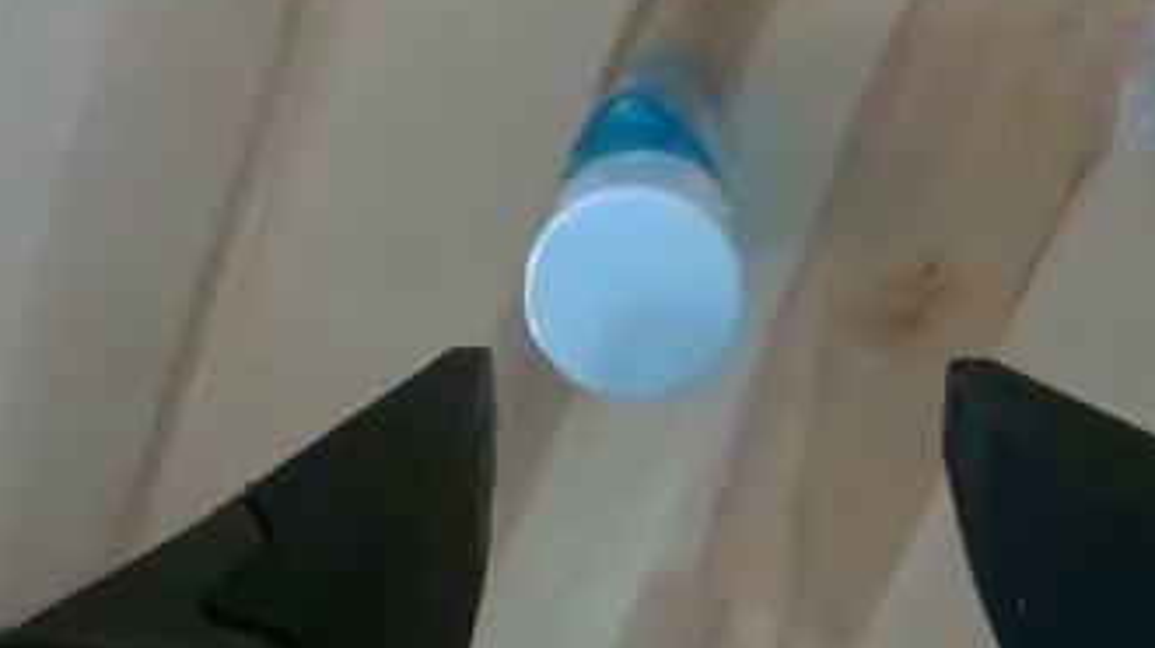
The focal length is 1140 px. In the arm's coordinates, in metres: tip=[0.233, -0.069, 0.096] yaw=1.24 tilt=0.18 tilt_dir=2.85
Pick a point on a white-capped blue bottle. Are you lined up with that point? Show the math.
White-capped blue bottle: at (635, 274)
Spot straight below the gripper: (718, 378)
Gap right in the picture ≈ -0.009 m
Gap up in the picture ≈ 0.011 m
Picture right, in the arm's axes = (cos(yaw), sin(yaw)) = (cos(1.24), sin(1.24)) = (0.325, 0.946)
Picture up, in the arm's axes = (-sin(yaw), cos(yaw)) = (-0.946, 0.325)
Move = gap right * picture right + gap up * picture up = -0.009 * (0.325, 0.946) + 0.011 * (-0.946, 0.325) = (-0.013, -0.005) m
Target = tip + move = (0.233, -0.069) + (-0.013, -0.005) = (0.220, -0.074) m
Distance to move = sqrt((-0.013)^2 + (-0.005)^2) = 0.014 m
Lined up (within 0.02 m)? 0.014 < 0.02, so yes
